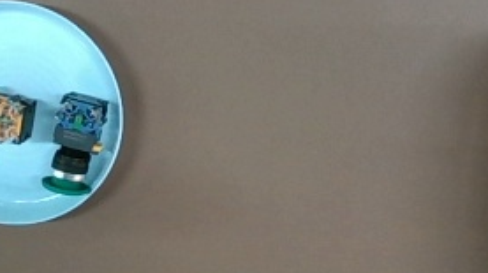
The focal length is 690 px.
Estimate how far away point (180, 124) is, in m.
0.564
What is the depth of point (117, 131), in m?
0.551
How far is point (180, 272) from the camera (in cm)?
58.1
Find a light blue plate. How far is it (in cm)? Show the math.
Pixel: (22, 46)
Edges: (9, 0), (9, 224)
Apparent size = 224 - 0 = 224 px
Real size ≈ 18.4 cm
Distance from the camera = focal length * real size / apparent size = 690 * 18.4 / 224 = 56.7 cm
